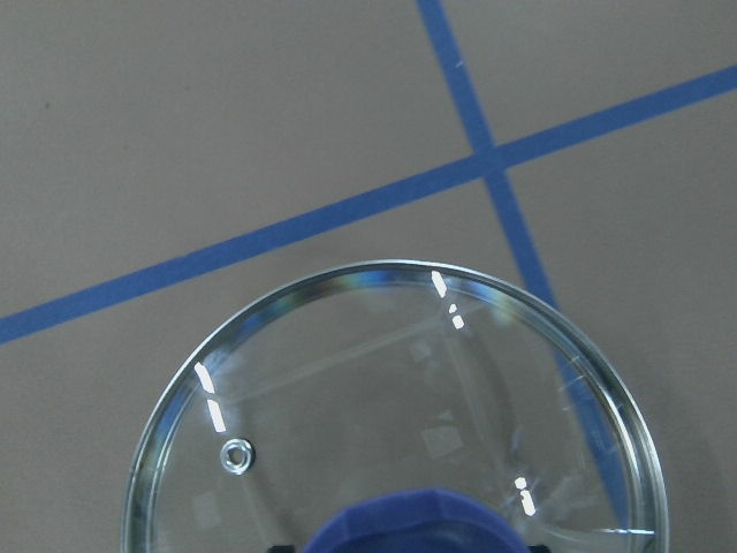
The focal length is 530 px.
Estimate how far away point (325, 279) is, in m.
0.20
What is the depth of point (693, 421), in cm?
22.3
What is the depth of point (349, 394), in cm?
20.9
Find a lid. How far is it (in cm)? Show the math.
Location: (382, 379)
Edges: (157, 407), (635, 407)
Span in pixels = 635 - 157 = 478 px
Actual span ≈ 17.3 cm
Depth = focal length × actual span / span in pixels = 530 × 17.3 / 478 = 19.2 cm
